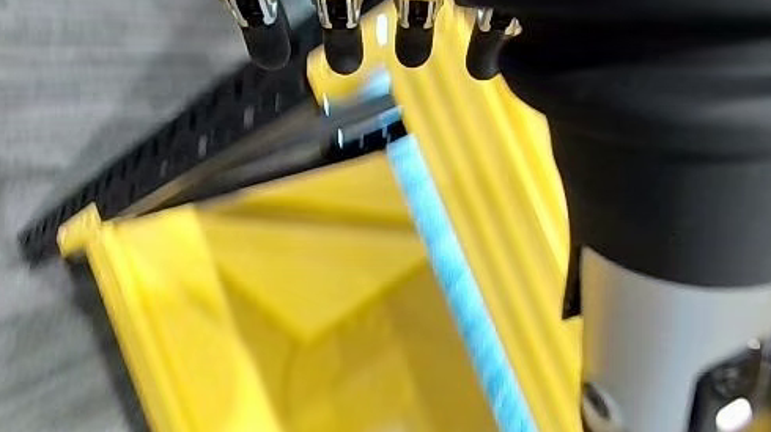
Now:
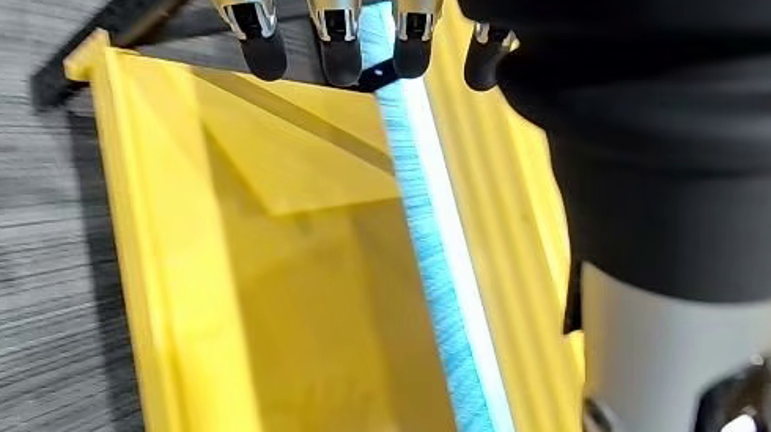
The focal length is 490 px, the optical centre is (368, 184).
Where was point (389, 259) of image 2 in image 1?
[429, 336]
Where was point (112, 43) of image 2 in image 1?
[103, 217]
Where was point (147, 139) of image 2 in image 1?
[162, 315]
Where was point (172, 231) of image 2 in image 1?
[209, 412]
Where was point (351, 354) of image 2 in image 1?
out of view
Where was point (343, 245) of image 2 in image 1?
[383, 342]
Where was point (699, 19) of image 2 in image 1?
on the gripper
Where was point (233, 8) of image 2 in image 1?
on the gripper
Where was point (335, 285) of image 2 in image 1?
[383, 391]
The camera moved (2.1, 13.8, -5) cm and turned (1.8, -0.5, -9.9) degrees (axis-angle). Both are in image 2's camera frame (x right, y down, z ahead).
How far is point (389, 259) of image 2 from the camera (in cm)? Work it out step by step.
In image 1: (429, 336)
Lens distortion: small
Corrected for the turn = (429, 336) rotated by (-1.8, 0.5, 9.9) degrees = (405, 362)
Parallax in y = 362 - 259 = 103 px
Pixels from centre = 362 - 184 = 178 px
Depth = (focal length * move down - pixels from centre * move ahead) / parallax = (490 * 13.8 - 178 * (-5)) / 103 = (6762 - (-890)) / 103 = 7652 / 103 = 74.3 cm
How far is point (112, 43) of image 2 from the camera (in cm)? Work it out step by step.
In image 1: (103, 217)
Lens distortion: small
Corrected for the turn = (103, 217) rotated by (-1.8, 0.5, 9.9) degrees = (105, 187)
Parallax in y = 187 - 43 = 144 px
Pixels from centre = 187 - 184 = 3 px
Depth = (focal length * move down - pixels from centre * move ahead) / parallax = (490 * 13.8 - 3 * (-5)) / 144 = (6762 - (-15)) / 144 = 6777 / 144 = 47.1 cm
